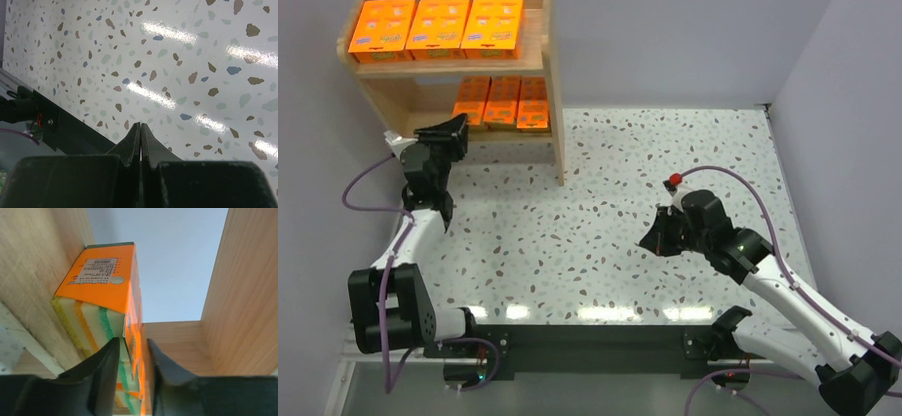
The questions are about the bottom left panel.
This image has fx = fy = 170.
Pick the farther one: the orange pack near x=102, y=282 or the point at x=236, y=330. Of the orange pack near x=102, y=282 and the point at x=236, y=330, the one farther from the camera is the point at x=236, y=330.
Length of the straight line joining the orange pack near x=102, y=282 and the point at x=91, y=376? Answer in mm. The vector from the orange pack near x=102, y=282 to the point at x=91, y=376 has a length of 104 millimetres.
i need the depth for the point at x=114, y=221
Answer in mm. The depth of the point at x=114, y=221 is 367 millimetres.
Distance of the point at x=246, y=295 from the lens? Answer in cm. From the lens, the point at x=246, y=295 is about 20.2 centimetres away.
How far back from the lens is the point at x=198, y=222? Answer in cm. From the viewpoint of this photo, the point at x=198, y=222 is 36.9 centimetres away.
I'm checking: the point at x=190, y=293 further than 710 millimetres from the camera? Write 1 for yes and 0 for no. 0
